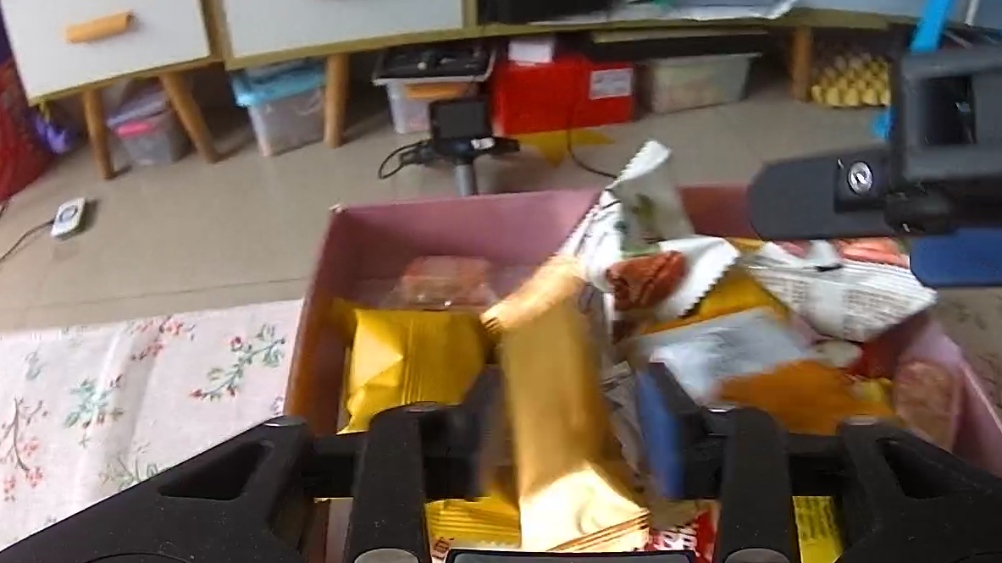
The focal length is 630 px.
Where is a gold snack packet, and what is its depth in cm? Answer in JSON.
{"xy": [405, 359], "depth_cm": 19.7}
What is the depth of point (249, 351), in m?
0.26
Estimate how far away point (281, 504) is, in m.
0.07
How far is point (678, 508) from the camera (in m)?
0.17
